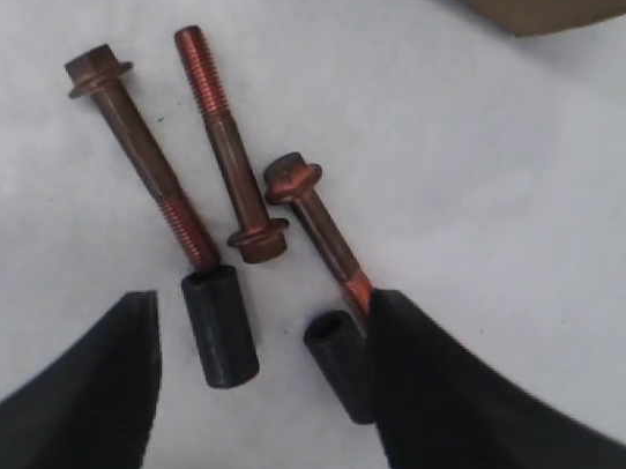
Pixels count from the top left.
How much jaw opening does the short black sleeve at (220, 326) require, in inches? Answer: ~0.7 inches.
What's the span of the short black sleeve at (220, 326) along its longest direction, in inches? Answer: ~1.4 inches.
camera to the short black sleeve at (220, 326) distance pls
Give it in inches. Answer: ~6.7 inches.
